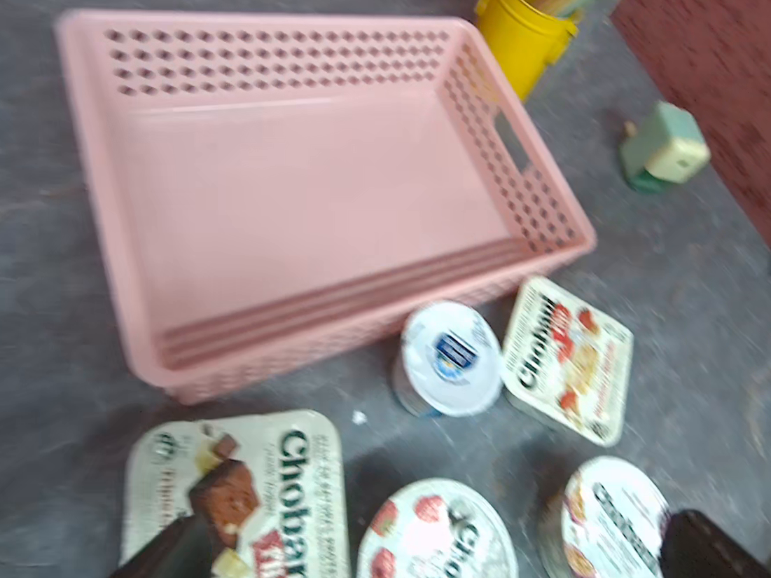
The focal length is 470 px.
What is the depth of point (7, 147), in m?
0.340
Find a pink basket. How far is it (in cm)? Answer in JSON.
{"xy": [323, 174], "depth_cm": 42.5}
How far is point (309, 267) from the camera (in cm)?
37.9
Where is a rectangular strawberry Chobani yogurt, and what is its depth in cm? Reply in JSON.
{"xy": [565, 346], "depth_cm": 38.8}
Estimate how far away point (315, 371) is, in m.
0.348
